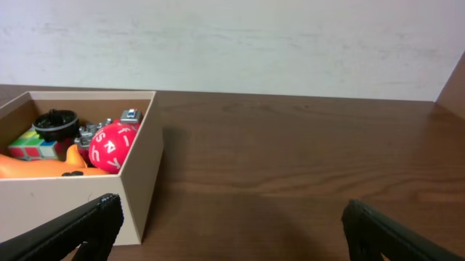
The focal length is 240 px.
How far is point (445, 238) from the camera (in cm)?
27.3
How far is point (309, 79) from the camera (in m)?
0.59
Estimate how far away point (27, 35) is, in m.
0.54
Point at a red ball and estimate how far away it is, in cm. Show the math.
Location: (112, 141)
Edge pixels: (100, 167), (120, 123)
Apparent size = sqrt((120 - 100)^2 + (167 - 123)^2) = 48 px
Physical size: about 5.7 cm
Depth = focal length * physical size / apparent size = 240 * 5.7 / 48 = 28.5 cm
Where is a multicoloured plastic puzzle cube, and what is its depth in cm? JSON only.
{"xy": [30, 148], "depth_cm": 30.5}
